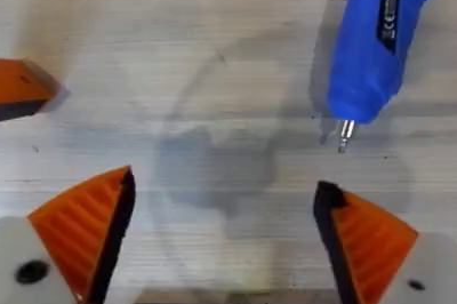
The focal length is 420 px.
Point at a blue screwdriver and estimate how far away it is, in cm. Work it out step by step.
Location: (375, 36)
Opposite edges: (335, 46), (405, 61)
Apparent span = sqrt((405 - 335)^2 + (61 - 46)^2) = 72 px
Actual span ≈ 4.4 cm
Distance from the camera = focal length * actual span / apparent span = 420 * 4.4 / 72 = 25.7 cm
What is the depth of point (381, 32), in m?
0.26
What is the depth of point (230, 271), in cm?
34.0
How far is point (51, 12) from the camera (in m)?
0.30
